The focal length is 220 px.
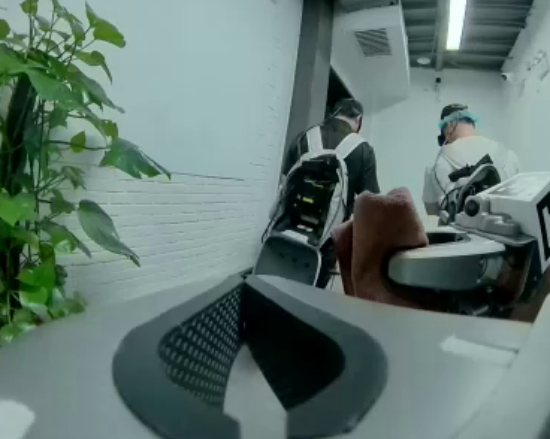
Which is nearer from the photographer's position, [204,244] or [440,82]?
[204,244]

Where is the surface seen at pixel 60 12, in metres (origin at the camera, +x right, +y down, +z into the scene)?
(-0.539, -0.501, 0.257)

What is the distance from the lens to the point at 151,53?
2.750 feet

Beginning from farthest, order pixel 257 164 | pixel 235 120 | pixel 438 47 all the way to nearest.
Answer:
1. pixel 438 47
2. pixel 257 164
3. pixel 235 120

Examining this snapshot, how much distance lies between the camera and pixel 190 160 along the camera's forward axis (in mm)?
1285

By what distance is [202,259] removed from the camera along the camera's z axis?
1645 millimetres

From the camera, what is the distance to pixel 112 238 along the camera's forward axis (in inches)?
22.74

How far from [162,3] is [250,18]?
2.521ft

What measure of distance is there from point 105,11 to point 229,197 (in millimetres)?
1416

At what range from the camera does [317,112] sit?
81.36 inches

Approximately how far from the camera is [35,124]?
0.357 metres

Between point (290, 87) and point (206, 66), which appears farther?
point (290, 87)

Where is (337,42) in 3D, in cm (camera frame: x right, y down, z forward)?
(81.1, -203.9, 213.2)

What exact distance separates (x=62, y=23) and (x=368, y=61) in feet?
10.618

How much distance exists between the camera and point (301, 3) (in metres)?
1.692

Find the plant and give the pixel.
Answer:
(5, 193)

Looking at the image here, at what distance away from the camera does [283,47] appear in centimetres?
166.1

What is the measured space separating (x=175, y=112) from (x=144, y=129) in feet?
0.708
